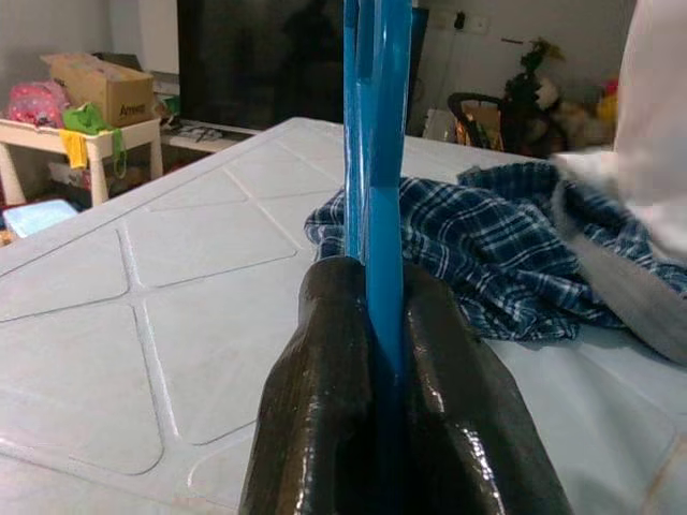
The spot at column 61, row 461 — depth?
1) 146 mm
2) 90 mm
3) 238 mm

1

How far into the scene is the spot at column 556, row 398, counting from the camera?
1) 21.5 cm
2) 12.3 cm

1

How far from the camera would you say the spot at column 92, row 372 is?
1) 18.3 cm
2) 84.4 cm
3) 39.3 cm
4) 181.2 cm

1

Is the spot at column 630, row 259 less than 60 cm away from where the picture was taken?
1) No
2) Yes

2

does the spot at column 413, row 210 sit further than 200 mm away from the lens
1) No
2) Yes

2

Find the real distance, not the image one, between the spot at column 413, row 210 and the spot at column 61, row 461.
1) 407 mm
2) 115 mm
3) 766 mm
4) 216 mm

4

